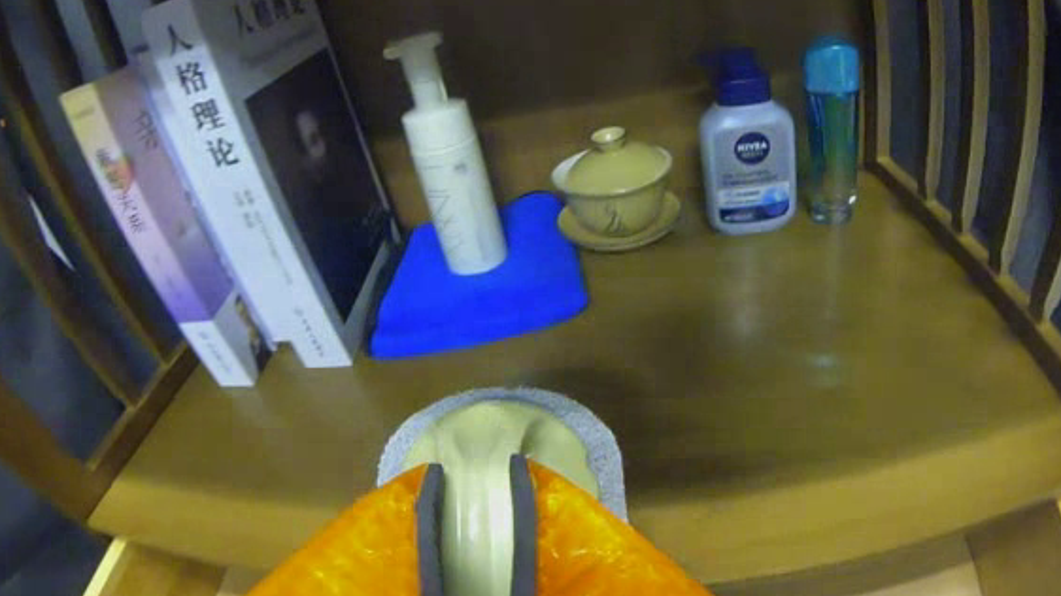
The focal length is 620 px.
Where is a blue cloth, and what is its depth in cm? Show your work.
Pixel: (444, 312)
Opposite edges: (381, 307), (574, 249)
Apparent size = √((574 - 381)² + (307 - 249)²) = 202 px
Actual size ≈ 13.0 cm
Distance from the camera = focal length × actual size / apparent size = 620 × 13.0 / 202 = 39.9 cm
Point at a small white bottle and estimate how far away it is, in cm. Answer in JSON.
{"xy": [746, 129], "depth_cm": 35.5}
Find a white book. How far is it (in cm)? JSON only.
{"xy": [259, 114], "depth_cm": 31.2}
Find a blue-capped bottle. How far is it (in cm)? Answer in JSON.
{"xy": [829, 63], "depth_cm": 32.0}
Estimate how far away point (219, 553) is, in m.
0.246
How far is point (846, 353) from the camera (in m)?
0.276
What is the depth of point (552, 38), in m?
0.427
